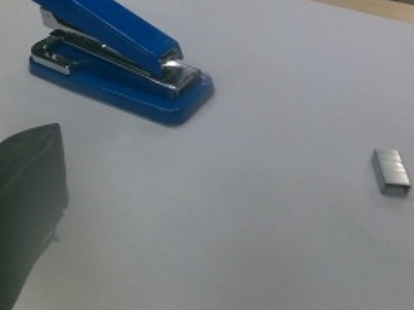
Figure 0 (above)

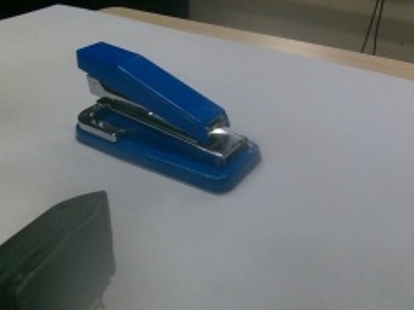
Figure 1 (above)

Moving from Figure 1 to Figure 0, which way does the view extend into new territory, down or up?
down

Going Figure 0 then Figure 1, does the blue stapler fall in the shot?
yes

